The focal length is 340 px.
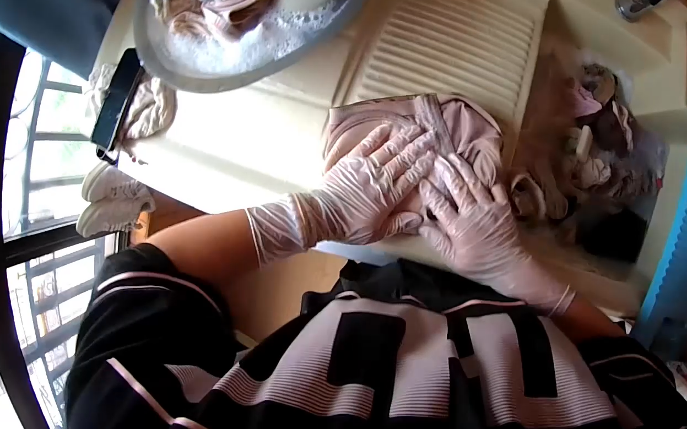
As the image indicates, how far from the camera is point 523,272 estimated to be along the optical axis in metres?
0.34

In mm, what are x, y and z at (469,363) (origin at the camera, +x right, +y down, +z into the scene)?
(77, 96, 190)

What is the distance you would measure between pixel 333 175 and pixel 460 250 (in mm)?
170

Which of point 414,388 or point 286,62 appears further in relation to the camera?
point 286,62

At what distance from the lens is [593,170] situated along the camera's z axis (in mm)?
467

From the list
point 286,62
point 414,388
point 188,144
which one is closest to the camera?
point 414,388

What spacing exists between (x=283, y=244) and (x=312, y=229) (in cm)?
3.4

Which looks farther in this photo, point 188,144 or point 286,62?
point 188,144

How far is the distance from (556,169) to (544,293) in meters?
0.30

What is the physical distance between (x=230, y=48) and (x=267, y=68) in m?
0.08

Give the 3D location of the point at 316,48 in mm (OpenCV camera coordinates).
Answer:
(-41, -215, 405)

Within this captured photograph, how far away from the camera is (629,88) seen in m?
0.45

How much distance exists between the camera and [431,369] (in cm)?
17.6

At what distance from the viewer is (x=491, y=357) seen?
0.18m

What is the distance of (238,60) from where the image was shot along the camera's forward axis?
0.34 meters

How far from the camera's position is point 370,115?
0.40 meters

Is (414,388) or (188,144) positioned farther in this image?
(188,144)

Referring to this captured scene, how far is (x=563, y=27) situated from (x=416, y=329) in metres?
0.59

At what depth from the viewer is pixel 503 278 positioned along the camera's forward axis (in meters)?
0.36

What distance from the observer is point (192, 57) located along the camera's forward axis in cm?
34.4

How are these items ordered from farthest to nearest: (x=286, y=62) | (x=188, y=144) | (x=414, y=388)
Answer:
1. (x=188, y=144)
2. (x=286, y=62)
3. (x=414, y=388)

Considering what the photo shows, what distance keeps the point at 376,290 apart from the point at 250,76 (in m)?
0.27

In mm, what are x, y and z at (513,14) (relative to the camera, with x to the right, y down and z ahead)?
(239, -293, 383)
